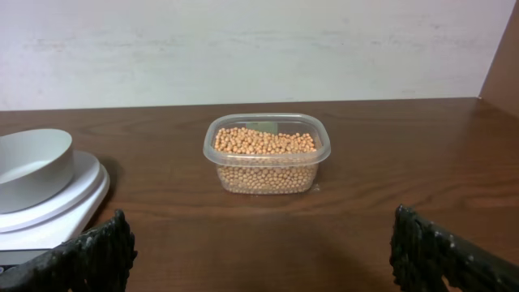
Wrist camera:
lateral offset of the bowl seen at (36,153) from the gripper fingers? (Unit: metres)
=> Left by 0.289 m.
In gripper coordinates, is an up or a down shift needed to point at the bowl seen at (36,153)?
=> Down.
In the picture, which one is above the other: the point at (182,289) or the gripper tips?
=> The gripper tips.
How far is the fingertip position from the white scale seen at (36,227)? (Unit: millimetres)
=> 307 mm.
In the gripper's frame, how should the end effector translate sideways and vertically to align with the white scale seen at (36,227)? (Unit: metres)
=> Left by 0.239 m and down by 0.127 m.
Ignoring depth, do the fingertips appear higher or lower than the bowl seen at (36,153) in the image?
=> Lower.
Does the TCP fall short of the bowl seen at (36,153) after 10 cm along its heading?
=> Yes.
